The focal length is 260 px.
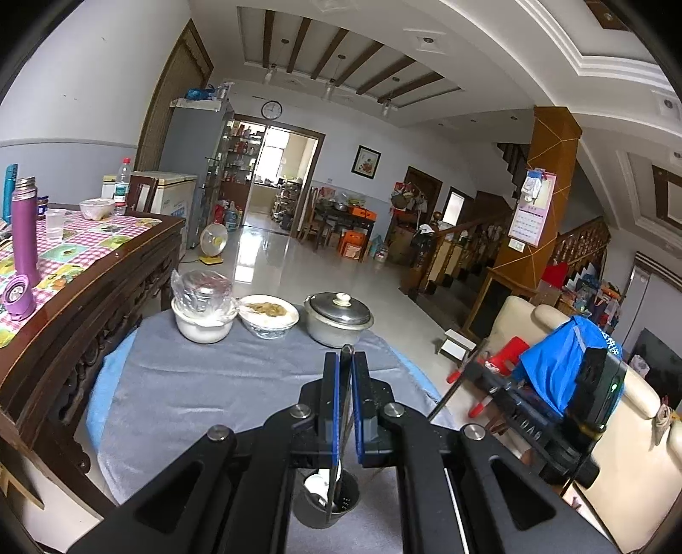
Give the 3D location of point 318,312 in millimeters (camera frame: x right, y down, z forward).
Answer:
(-63, 56, 752)

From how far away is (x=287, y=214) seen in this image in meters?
5.080

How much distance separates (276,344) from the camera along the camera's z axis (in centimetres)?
71.2

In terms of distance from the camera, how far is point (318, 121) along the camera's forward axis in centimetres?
402.2

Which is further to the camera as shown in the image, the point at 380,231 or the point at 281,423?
the point at 380,231

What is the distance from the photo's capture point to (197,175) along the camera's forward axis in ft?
7.852

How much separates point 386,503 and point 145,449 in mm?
431

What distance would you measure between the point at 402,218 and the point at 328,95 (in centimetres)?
322.8

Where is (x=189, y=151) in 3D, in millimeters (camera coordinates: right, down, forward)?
(-1667, -1563, 2231)

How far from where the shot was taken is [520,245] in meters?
1.941

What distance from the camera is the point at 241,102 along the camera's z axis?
3.460 m

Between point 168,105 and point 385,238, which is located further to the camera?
point 385,238

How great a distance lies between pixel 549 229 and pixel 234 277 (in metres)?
3.075

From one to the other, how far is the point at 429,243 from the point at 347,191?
2.197 metres

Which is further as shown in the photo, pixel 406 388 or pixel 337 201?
pixel 337 201

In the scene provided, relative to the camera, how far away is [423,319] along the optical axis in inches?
114.56

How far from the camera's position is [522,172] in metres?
4.104

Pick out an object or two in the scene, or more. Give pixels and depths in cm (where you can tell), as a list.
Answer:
- cream sofa (626, 454)
- plastic-wrapped cover (203, 310): 55.9 cm
- thin metal utensil (341, 431)
- lidded metal pot (338, 318): 74.9 cm
- dark wooden sideboard (64, 290)
- grey cloth (192, 391): 45.3 cm
